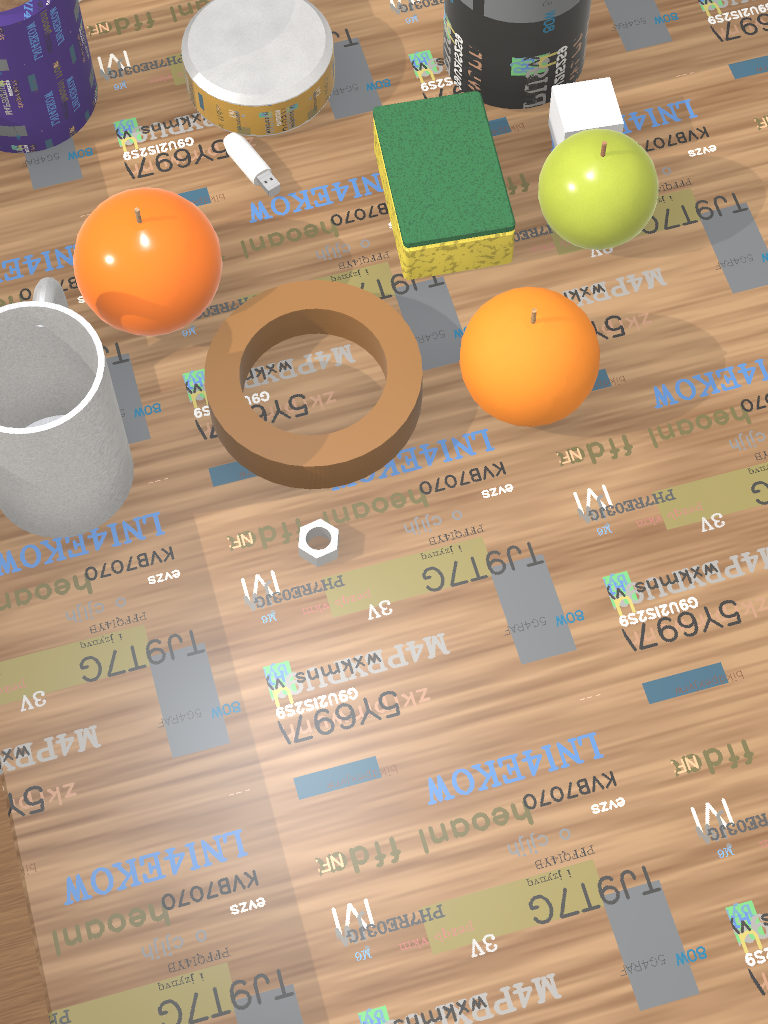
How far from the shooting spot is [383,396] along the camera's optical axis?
983 mm

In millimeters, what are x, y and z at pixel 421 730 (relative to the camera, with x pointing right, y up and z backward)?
(18, -104, -925)

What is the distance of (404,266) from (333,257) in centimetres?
4.3

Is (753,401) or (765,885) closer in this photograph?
(765,885)

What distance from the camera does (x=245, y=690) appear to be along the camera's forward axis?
936 mm

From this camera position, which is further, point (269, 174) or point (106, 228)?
point (269, 174)

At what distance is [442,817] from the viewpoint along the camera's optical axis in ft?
2.968

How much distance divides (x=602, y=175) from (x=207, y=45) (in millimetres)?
239

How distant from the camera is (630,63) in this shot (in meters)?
1.111

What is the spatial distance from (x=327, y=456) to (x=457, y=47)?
260 mm

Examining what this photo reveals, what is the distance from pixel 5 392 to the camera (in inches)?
37.98

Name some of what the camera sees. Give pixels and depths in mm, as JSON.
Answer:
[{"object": "can", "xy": [258, 64], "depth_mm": 1070}, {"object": "nut", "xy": [316, 531], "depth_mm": 969}]

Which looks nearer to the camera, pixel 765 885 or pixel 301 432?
pixel 765 885

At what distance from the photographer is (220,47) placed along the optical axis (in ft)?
3.529

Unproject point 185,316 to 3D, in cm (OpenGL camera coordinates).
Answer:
(-10.2, 10.1, -99.6)

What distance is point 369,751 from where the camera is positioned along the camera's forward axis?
3.019ft

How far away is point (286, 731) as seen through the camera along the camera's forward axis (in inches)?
36.44

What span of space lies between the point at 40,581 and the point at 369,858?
0.218 meters
